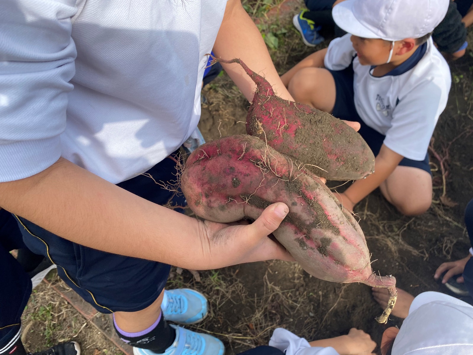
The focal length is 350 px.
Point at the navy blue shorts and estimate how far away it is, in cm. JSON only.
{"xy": [109, 267], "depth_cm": 48.4}
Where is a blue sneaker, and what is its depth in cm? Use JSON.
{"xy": [184, 306], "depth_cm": 73.7}
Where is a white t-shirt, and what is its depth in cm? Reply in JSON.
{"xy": [397, 97], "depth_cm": 73.4}
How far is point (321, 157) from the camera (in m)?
0.54
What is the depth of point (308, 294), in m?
0.79
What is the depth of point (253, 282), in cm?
79.7
